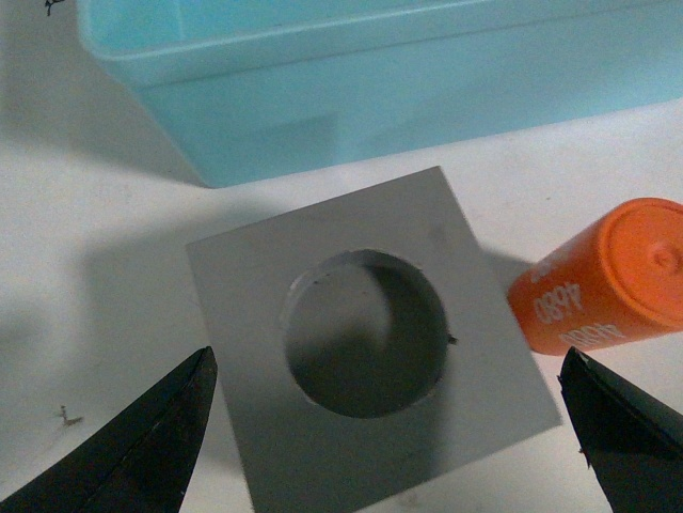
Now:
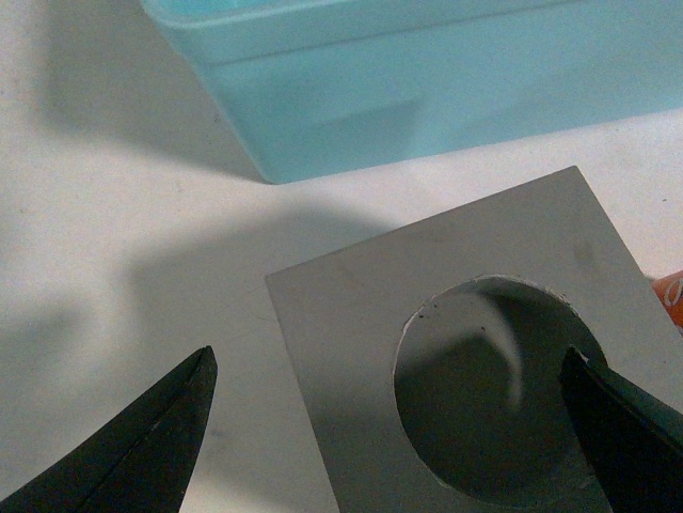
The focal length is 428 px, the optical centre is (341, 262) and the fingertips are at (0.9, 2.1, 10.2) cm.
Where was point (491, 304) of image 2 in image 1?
[371, 273]
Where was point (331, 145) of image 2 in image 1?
[261, 154]
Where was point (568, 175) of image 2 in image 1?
[430, 173]
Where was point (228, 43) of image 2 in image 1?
[156, 71]
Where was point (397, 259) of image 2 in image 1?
[291, 234]
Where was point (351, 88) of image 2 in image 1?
[269, 106]
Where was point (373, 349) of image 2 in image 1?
[270, 304]
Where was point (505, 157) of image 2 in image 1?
[415, 162]
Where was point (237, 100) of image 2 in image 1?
[171, 117]
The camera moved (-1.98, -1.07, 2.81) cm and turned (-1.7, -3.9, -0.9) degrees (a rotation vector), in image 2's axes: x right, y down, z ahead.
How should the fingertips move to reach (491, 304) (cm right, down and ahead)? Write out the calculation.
Same point in image 1: (371, 273)
Lens distortion: small
With the camera's turn undone = (371, 273) rotated by (1.7, 3.9, 0.9) degrees = (400, 261)
Shift in x = 400 - 491 = -91 px
Pixels from centre = 400 - 341 = 59 px
Depth = (focal length * move right - pixels from centre * move ahead) / shift = (428 * (-1.98) - 59 * 2.81) / (-91) = (-847.44 - 165.79) / (-91) = -1013.23 / (-91) = 11.1 cm
Right of the camera = (x - centre x) * depth / focal length = (491 - 341) * 11.1 / 428 = 3.9 cm
Down from the camera = (y - centre y) * depth / focal length = (304 - 262) * 11.1 / 428 = 1.1 cm
Offset = (right, down, depth) - fingertips = (3.9, 1.1, 11.1) - (0.9, 2.1, 10.2) = (3.0, -1.0, 0.9) cm
Between the fingers? maybe
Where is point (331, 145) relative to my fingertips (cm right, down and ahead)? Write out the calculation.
Same point in image 1: (261, 154)
Lens distortion: small
With the camera's turn undone = (261, 154) rotated by (1.7, 3.9, 0.9) degrees = (292, 141)
Shift in x = 292 - 331 = -39 px
Pixels from centre = 292 - 341 = -49 px
Depth = (focal length * move right - pixels from centre * move ahead) / shift = (428 * (-1.98) - (-49) * 2.81) / (-39) = (-847.44 - (-137.69)) / (-39) = -709.75 / (-39) = 18.2 cm
Right of the camera = (x - centre x) * depth / focal length = (331 - 341) * 18.2 / 428 = -0.4 cm
Down from the camera = (y - centre y) * depth / focal length = (145 - 262) * 18.2 / 428 = -5.0 cm
Offset = (right, down, depth) - fingertips = (-0.4, -5.0, 18.2) - (0.9, 2.1, 10.2) = (-1.3, -7.1, 8.0) cm
Between the fingers? no
